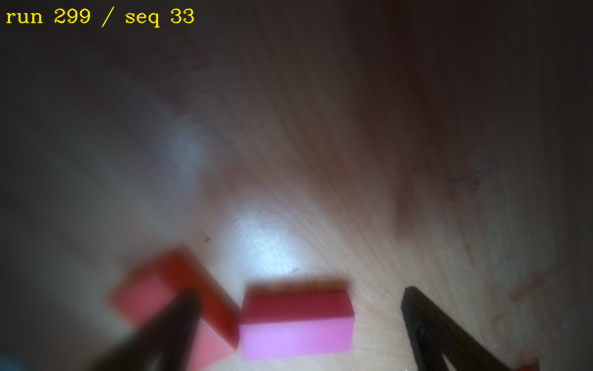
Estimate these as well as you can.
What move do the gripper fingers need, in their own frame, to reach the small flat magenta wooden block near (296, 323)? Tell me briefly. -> 0.2cm left, 2.4cm down and 0.3cm forward, relative to the hand.
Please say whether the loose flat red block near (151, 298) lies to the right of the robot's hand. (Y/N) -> N
